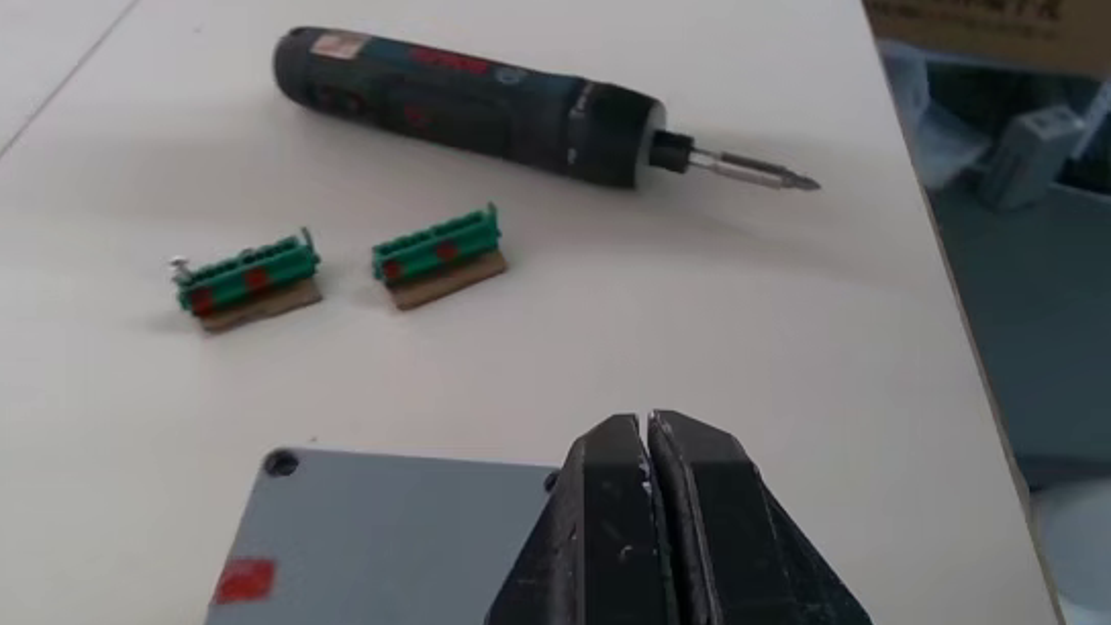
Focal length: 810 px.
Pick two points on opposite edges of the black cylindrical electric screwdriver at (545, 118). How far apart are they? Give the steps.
Real size ≈ 23.2 cm
Endpoints: (276, 50), (816, 188)
Size in pixels = √((816 - 276)² + (188 - 50)²) = 557 px
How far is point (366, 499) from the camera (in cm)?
16.9
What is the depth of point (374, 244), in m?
0.30
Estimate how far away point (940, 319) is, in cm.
28.2
